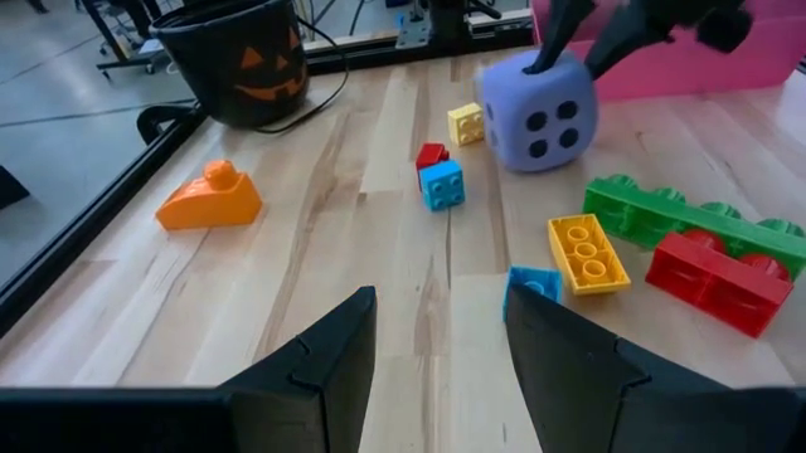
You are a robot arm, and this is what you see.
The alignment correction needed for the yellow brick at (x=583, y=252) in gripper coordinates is 104 millimeters to the right and 48 millimeters down.
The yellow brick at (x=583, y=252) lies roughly 187 millimeters from the fingertips.
